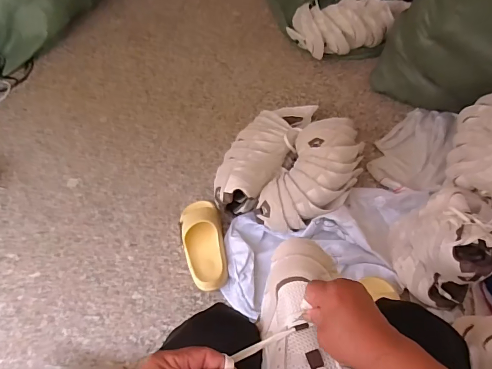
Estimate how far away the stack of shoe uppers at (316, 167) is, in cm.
100.6
